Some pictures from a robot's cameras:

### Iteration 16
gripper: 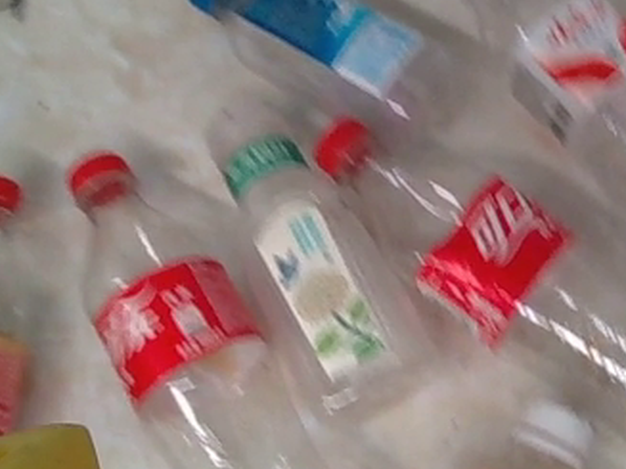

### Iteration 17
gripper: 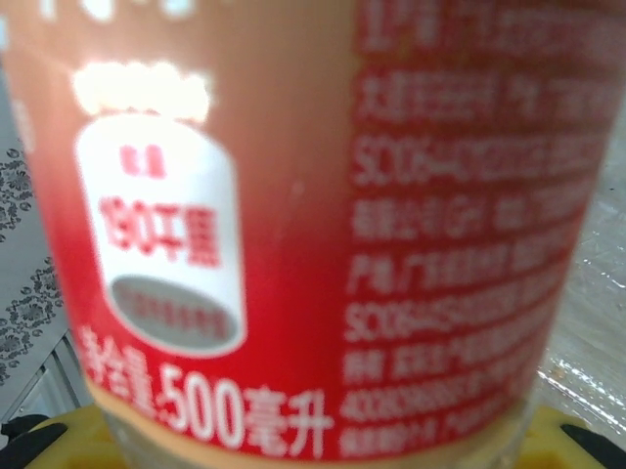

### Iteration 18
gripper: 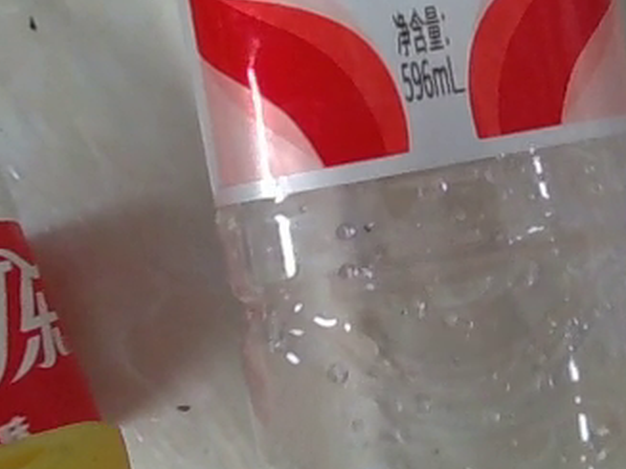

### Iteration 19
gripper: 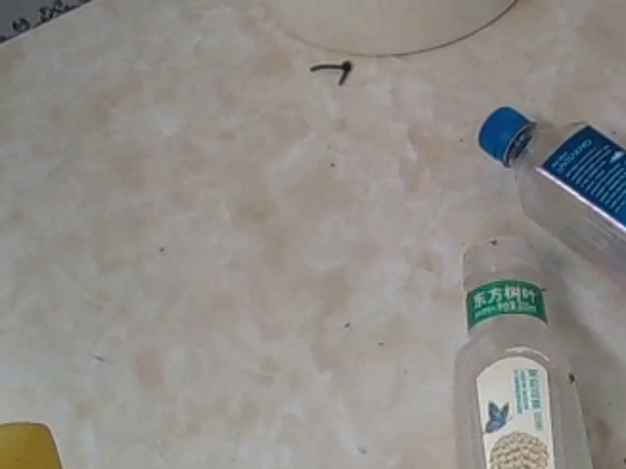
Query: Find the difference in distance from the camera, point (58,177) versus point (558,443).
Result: 22.3 centimetres
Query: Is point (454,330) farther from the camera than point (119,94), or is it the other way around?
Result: point (119,94)
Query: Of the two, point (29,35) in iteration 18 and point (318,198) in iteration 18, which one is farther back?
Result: point (29,35) in iteration 18
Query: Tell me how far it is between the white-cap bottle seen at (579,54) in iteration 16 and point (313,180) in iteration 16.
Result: 13.8 centimetres
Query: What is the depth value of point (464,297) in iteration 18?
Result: 14.8 centimetres
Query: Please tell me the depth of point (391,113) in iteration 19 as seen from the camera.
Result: 50.0 centimetres
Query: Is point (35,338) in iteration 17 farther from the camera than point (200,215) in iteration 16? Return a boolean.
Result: true
